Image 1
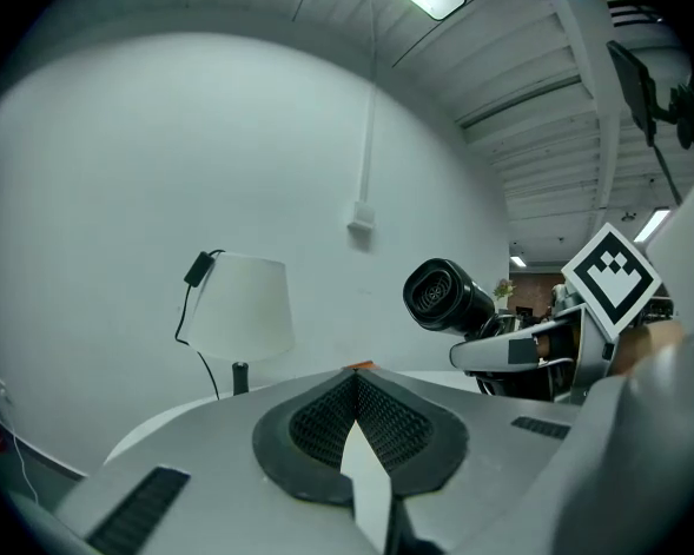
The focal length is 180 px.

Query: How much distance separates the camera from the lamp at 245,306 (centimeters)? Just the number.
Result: 25.8
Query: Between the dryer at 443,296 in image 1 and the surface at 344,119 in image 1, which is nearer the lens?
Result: dryer at 443,296 in image 1
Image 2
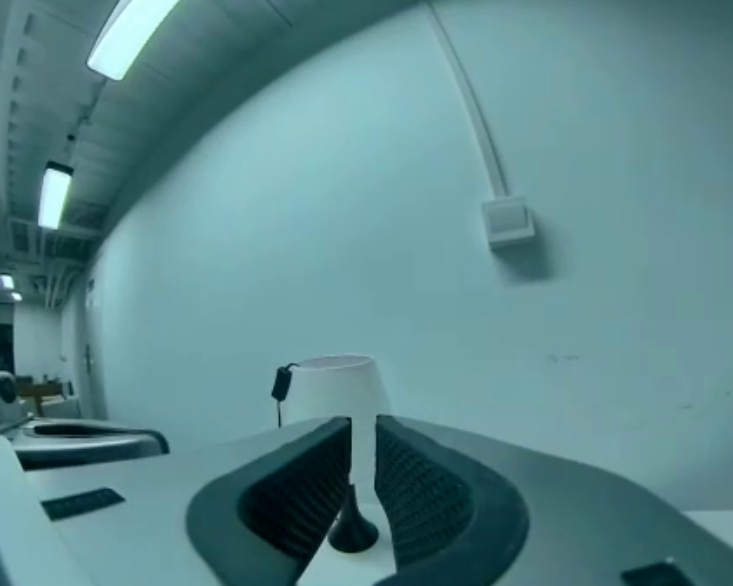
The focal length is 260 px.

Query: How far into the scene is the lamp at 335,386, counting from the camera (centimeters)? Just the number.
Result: 37.0
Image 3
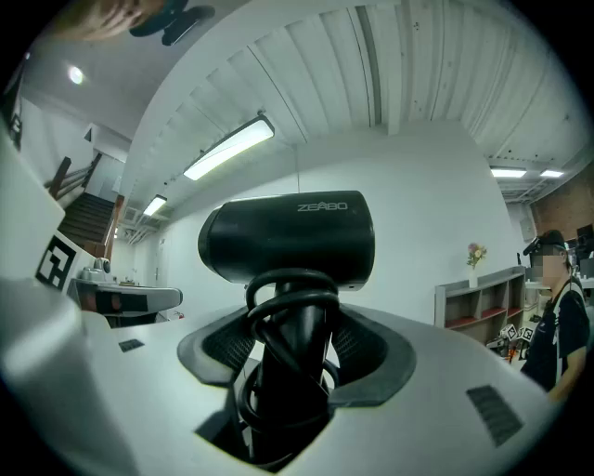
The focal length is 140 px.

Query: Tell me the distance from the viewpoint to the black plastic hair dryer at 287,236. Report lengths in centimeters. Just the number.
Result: 9.3
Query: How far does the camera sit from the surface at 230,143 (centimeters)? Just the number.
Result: 98.3
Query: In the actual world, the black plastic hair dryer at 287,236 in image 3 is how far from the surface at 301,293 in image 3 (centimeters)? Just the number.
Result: 3.7
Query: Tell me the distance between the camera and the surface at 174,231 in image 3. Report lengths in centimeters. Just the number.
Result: 247.7
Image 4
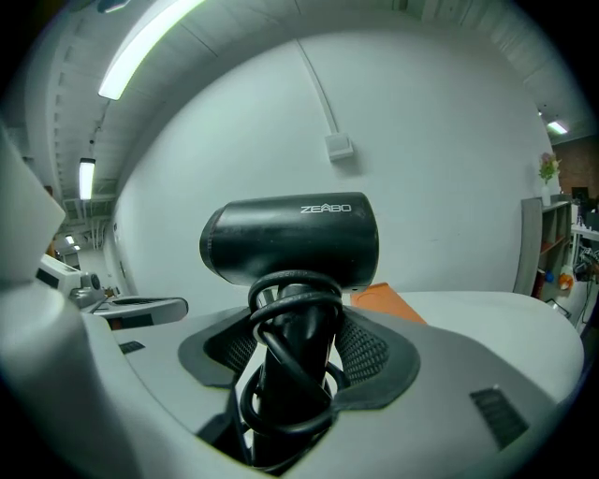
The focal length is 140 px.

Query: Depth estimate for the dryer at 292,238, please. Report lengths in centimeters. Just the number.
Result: 9.2
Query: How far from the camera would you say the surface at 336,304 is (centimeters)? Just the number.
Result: 8.3
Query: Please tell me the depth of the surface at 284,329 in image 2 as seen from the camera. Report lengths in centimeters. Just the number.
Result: 70.6
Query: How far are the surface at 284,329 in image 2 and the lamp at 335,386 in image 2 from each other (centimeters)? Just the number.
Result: 38.3
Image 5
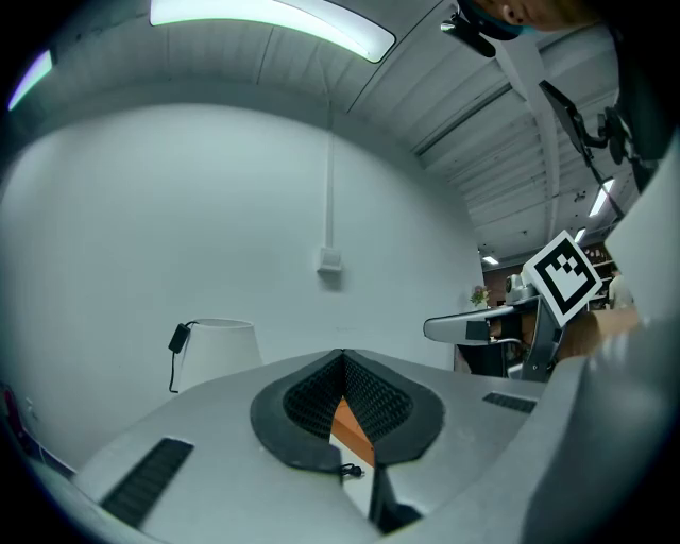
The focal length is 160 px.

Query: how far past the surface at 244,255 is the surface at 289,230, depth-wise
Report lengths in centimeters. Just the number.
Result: 9.0
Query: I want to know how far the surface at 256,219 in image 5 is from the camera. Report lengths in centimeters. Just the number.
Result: 52.4
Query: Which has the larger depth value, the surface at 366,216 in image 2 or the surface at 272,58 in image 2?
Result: surface at 272,58 in image 2
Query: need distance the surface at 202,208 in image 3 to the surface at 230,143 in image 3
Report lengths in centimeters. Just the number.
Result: 149.8
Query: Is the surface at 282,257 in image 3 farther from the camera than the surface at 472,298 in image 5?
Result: no
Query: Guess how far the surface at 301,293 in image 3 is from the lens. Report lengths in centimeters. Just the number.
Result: 8.2
